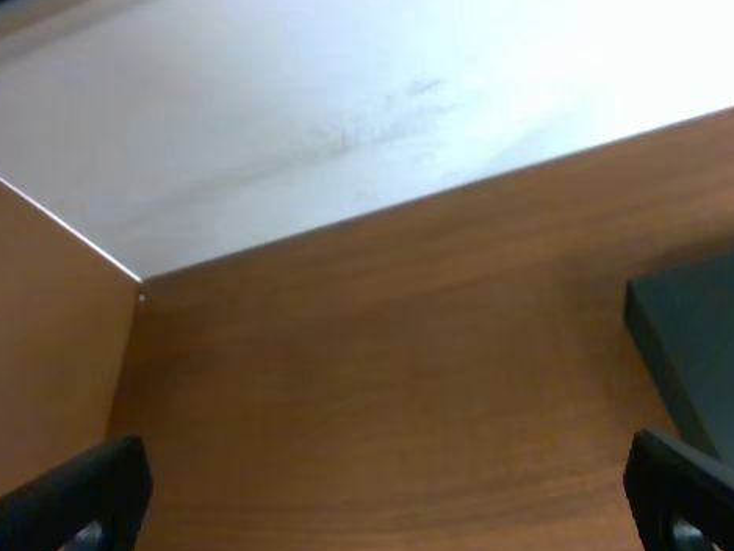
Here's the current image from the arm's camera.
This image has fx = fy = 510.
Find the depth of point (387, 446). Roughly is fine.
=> 0.54 metres
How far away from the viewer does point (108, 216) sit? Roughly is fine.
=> 0.71 metres
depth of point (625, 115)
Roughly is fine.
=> 0.61 metres
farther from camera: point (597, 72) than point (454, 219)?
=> no
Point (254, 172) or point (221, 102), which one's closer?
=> point (221, 102)
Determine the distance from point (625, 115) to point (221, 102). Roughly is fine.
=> 0.48 metres
